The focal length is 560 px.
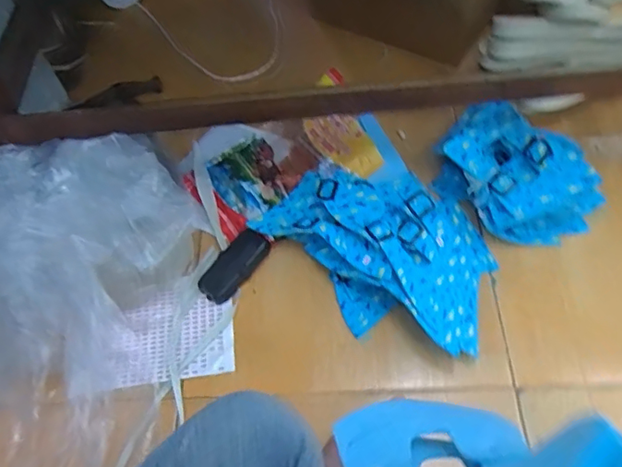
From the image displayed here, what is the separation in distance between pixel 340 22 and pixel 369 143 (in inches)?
13.86

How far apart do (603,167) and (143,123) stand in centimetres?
67.0

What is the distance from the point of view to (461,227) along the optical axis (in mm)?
780

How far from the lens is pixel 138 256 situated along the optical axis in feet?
2.359

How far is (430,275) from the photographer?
0.702 meters

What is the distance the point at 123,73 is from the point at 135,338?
0.579 metres

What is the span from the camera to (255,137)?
897mm

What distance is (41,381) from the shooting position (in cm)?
66.2

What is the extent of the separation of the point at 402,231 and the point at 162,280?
12.85 inches

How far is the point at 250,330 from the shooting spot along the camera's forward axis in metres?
0.720

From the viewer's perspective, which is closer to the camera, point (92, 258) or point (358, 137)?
point (92, 258)

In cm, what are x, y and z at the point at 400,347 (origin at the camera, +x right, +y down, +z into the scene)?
(11.4, 14.5, 70.5)

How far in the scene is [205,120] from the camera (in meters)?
0.724

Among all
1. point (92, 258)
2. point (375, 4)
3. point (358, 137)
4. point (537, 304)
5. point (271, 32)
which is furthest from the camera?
point (271, 32)

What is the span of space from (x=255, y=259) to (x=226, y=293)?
60 millimetres

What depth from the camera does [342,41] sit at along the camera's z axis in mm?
1013

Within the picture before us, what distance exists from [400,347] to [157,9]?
91.4 centimetres

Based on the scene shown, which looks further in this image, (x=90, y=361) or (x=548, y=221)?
(x=548, y=221)

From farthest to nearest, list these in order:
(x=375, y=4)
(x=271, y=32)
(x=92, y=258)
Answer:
(x=271, y=32), (x=375, y=4), (x=92, y=258)

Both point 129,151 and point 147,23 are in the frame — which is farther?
point 147,23

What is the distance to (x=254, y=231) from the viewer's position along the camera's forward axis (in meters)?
0.773

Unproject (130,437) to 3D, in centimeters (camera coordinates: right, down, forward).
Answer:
(-21.2, 24.0, 65.3)

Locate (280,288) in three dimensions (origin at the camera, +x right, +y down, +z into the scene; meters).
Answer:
(-0.042, 0.074, 0.746)
